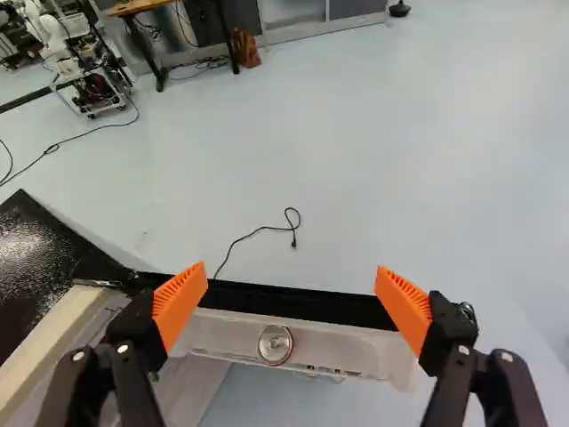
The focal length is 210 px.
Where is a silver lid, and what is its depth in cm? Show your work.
Position in the image: (276, 338)
Edge pixels: (258, 346), (292, 346)
Apparent size = 292 - 258 = 34 px
Actual size ≈ 5.2 cm
Distance from the camera = focal length × actual size / apparent size = 210 × 5.2 / 34 = 32.1 cm
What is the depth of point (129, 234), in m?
1.367
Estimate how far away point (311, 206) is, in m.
1.373
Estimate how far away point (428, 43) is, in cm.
258.7
